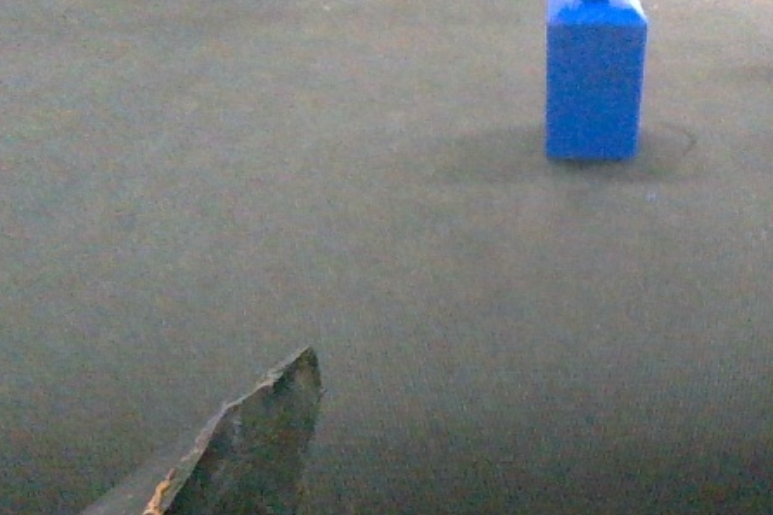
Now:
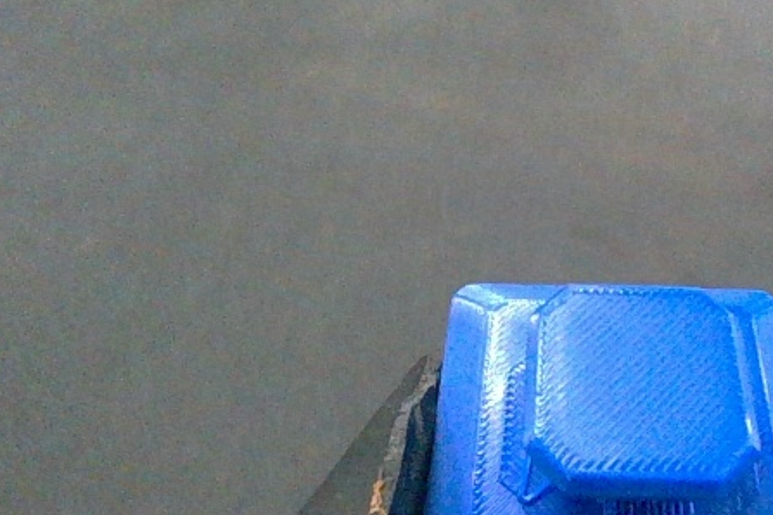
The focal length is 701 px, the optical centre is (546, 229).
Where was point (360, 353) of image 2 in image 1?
[341, 174]
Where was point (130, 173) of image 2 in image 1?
[84, 86]
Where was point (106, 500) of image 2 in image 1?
[52, 277]
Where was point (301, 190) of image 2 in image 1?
[269, 88]
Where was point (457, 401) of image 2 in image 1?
moved
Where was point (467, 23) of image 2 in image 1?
[424, 5]
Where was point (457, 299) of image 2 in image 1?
moved
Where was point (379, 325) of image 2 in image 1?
[360, 158]
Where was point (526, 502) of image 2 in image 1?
moved
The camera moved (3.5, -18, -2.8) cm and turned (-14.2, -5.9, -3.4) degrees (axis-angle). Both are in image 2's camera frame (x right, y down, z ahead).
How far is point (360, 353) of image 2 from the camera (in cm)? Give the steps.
In image 1: (341, 174)
Lens distortion: small
With the camera's turn undone = (341, 174) rotated by (14.2, 5.9, 3.4) degrees = (418, -15)
Shift in y = -15 − 353 = -368 px
Pixels from centre = -15 − 229 = -244 px
Depth = (focal length × move down − pixels from centre × move ahead) / shift = (701 × (-18) − (-244) × (-2.8)) / (-368) = (-12618 − 683.2) / (-368) = -13301.2 / (-368) = 36.1 cm
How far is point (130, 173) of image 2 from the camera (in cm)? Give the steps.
In image 1: (84, 86)
Lens distortion: small
With the camera's turn undone = (84, 86) rotated by (14.2, 5.9, 3.4) degrees = (161, -120)
Shift in y = -120 − 173 = -293 px
Pixels from centre = -120 − 229 = -349 px
Depth = (focal length × move down − pixels from centre × move ahead) / shift = (701 × (-18) − (-349) × (-2.8)) / (-293) = (-12618 − 977.2) / (-293) = -13595.2 / (-293) = 46.4 cm
